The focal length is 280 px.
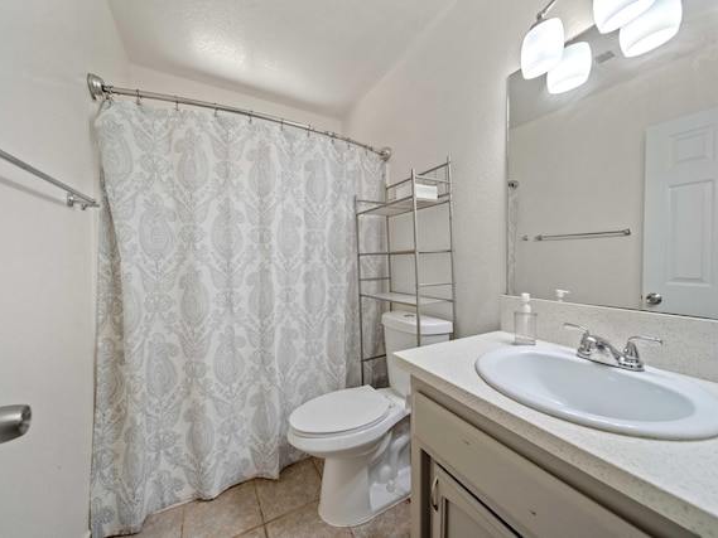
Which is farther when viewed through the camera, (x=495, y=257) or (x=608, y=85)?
(x=495, y=257)

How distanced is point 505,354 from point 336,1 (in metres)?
1.65

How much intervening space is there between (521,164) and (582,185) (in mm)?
241

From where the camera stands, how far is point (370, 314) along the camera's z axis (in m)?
1.84

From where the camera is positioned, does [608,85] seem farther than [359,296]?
No

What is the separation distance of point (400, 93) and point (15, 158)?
5.40 ft

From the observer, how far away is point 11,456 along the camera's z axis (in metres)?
0.71

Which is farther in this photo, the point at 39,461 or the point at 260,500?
the point at 260,500

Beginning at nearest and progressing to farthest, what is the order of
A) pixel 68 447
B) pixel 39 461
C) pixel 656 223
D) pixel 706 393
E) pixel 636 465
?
pixel 636 465 → pixel 706 393 → pixel 656 223 → pixel 39 461 → pixel 68 447

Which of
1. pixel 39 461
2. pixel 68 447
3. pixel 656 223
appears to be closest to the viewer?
pixel 656 223

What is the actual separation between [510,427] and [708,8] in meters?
1.10

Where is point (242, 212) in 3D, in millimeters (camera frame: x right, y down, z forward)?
(-576, -288, 1451)

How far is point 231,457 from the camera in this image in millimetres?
1421

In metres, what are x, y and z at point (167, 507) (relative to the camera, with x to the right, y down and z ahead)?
(-0.87, 1.09, 1.34)

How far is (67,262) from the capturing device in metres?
1.01

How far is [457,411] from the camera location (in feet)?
2.19

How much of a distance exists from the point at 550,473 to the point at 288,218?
1.45 meters

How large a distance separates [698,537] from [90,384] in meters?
1.72

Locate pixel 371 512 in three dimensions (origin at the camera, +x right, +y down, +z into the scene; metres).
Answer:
(0.06, 1.07, 1.22)

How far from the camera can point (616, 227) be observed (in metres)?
0.78

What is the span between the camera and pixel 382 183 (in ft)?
6.09

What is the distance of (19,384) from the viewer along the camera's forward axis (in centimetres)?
73

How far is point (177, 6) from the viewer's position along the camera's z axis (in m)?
1.34
